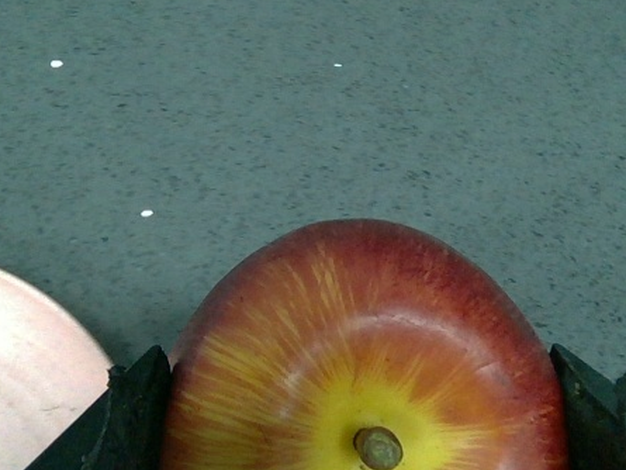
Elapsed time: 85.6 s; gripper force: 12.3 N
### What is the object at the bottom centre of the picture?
A red and yellow apple

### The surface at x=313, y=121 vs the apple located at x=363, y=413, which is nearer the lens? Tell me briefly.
Going with the apple located at x=363, y=413.

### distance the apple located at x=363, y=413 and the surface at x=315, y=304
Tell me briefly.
Best guess: 1.8 centimeters.

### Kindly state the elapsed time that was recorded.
85.6 s

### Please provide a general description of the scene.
A red and yellow apple with a short stem sits between two dark gripper fingers. Behind it is a speckled grey-green surface with a few small white spots. Part of a pale pink item with a rounded edge is visible on the left.

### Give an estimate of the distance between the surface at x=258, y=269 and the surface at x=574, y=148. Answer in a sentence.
I get 28.5 centimeters.

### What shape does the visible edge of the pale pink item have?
The visible edge of the pale pink item is curved, like part of a circle.

